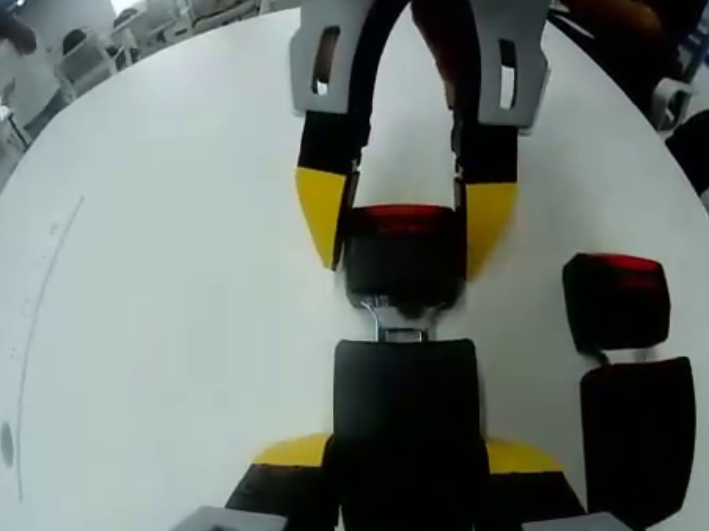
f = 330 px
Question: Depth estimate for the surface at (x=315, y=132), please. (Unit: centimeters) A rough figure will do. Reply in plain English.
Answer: The surface at (x=315, y=132) lies at roughly 12 cm from the camera.

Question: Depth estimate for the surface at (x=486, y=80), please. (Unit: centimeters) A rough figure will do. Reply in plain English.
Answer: The surface at (x=486, y=80) lies at roughly 10 cm from the camera.

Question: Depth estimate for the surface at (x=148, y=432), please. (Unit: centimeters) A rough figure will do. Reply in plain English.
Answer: The surface at (x=148, y=432) lies at roughly 13 cm from the camera.

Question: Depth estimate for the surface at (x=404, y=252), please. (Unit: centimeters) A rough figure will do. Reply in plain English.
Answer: The surface at (x=404, y=252) lies at roughly 13 cm from the camera.

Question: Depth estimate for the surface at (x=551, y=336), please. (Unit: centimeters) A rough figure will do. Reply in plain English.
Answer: The surface at (x=551, y=336) lies at roughly 13 cm from the camera.

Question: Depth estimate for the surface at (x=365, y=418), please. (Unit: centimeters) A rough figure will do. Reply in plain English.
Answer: The surface at (x=365, y=418) lies at roughly 9 cm from the camera.

